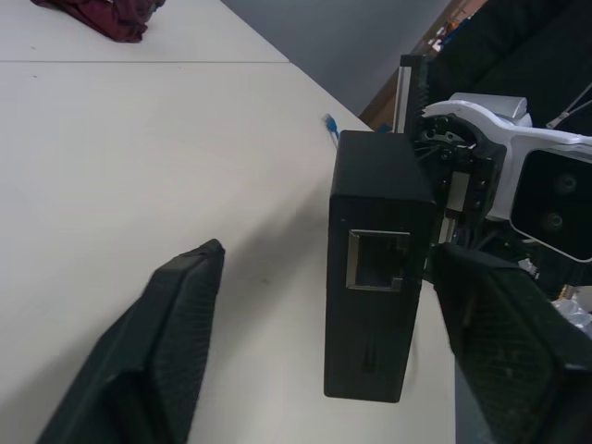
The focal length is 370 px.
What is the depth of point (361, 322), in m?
0.093
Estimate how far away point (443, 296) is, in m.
0.101
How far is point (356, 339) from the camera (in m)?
0.096
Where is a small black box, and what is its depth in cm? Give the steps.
Position in the image: (383, 207)
Edges: (328, 262), (422, 270)
Apparent span = √((422 - 328)² + (270 - 262)²) = 94 px
Actual span ≈ 2.2 cm
Distance from the camera = focal length · actual span / apparent span = 370 · 2.2 / 94 = 8.7 cm
